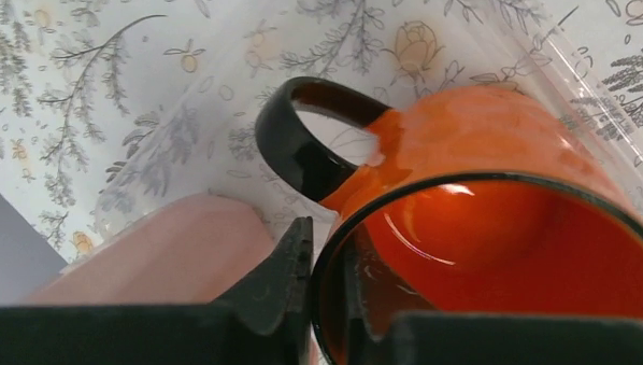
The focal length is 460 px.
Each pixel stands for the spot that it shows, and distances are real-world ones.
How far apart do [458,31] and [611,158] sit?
7.4 cm

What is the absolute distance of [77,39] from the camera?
0.236m

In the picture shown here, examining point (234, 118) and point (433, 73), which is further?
point (234, 118)

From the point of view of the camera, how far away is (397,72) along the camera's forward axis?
0.184 metres

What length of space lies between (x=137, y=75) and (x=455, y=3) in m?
0.157

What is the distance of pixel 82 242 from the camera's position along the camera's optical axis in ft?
1.017

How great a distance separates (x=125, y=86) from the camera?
0.238m

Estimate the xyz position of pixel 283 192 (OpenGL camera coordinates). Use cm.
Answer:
(-1.9, -0.5, -23.1)

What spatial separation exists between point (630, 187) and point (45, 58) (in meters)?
0.286

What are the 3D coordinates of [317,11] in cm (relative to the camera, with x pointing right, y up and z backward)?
(-0.1, 6.9, -18.4)

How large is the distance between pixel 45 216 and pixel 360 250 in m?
0.279

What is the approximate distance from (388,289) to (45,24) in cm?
24.0

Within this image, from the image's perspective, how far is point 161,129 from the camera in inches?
9.52

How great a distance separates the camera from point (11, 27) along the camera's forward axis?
24.9 centimetres

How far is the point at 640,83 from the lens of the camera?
0.506 ft

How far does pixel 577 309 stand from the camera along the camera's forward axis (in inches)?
5.54

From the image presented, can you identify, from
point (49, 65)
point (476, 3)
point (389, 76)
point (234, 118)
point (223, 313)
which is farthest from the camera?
point (49, 65)

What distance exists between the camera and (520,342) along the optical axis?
32mm

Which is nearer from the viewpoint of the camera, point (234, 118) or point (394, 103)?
point (394, 103)

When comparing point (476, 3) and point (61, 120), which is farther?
point (61, 120)

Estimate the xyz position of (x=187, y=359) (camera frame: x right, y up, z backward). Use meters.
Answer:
(-0.009, -0.012, -0.032)

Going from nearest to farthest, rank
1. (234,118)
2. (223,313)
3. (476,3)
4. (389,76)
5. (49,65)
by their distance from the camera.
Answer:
(223,313)
(476,3)
(389,76)
(234,118)
(49,65)

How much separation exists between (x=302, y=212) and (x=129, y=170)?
0.349 ft
